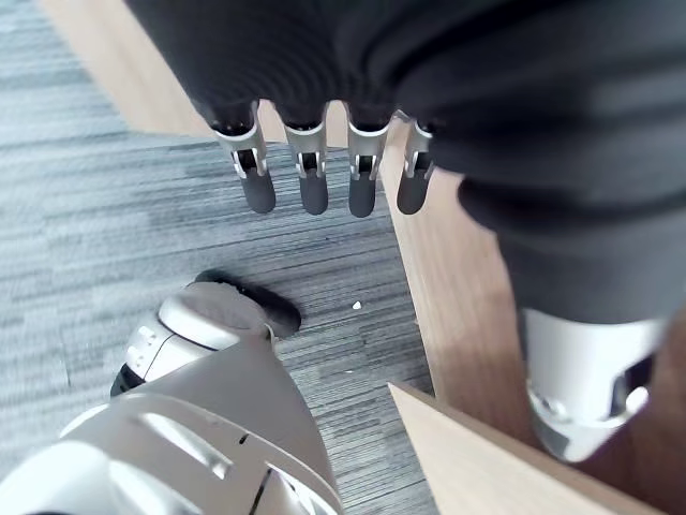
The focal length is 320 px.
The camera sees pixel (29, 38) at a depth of twenty-two inches.
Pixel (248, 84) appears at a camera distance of three inches.
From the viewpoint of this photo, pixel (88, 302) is twenty-one inches away.
